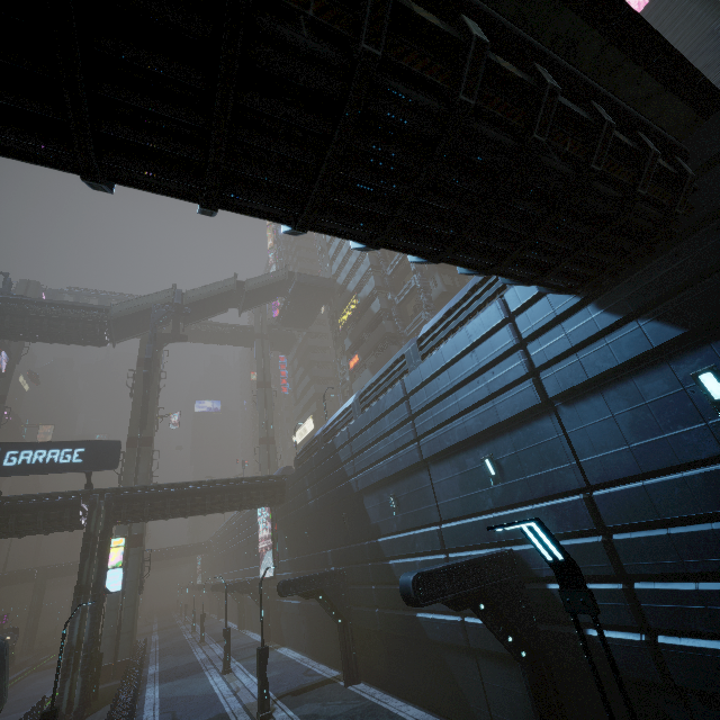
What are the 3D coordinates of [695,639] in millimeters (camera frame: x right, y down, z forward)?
(6340, 5278, 6797)

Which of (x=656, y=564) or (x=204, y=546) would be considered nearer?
(x=656, y=564)

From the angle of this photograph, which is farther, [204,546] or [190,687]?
[204,546]

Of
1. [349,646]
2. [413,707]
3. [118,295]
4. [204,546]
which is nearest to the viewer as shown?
[413,707]

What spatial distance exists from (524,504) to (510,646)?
11.5 feet

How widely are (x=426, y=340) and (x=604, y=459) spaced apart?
803 cm

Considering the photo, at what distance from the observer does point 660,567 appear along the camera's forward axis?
7277 mm

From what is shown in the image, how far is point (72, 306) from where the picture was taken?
110ft

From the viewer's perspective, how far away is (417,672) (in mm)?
14016

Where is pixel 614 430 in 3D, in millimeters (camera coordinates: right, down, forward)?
(5939, 1639, 8391)

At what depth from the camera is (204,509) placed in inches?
1074

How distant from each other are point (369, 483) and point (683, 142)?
52.9 feet

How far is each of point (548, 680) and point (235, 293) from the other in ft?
145

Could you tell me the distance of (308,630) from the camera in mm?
24203

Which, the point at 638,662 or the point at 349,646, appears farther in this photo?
the point at 349,646

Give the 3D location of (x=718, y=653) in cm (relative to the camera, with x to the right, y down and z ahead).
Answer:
(643, 526, 646)

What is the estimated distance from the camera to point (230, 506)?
28.2m

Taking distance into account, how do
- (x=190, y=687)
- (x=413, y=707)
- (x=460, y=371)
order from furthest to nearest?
1. (x=190, y=687)
2. (x=413, y=707)
3. (x=460, y=371)

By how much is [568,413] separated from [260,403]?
50017 millimetres

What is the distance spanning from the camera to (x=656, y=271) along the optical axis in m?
7.68

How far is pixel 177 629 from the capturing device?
51.8 m

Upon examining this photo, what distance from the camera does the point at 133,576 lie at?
30734 mm

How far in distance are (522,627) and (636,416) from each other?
610 centimetres
